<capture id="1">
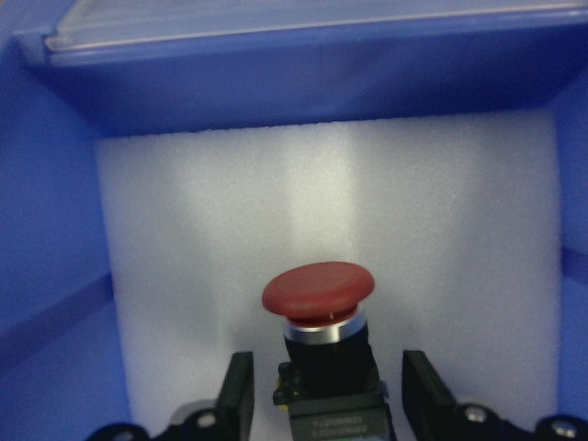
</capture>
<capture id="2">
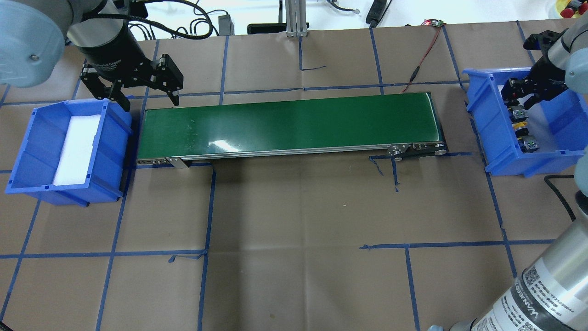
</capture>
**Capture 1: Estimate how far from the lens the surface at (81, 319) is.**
I'd estimate 15.2 cm.

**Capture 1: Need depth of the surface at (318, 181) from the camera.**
Looks like 16.8 cm.

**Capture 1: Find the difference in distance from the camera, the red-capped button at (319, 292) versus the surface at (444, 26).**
Just about 2.2 cm.

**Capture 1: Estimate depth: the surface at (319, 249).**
17.2 cm from the camera.

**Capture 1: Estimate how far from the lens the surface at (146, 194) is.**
The camera is 17.0 cm from the surface at (146, 194).

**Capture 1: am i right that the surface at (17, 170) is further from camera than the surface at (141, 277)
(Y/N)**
N

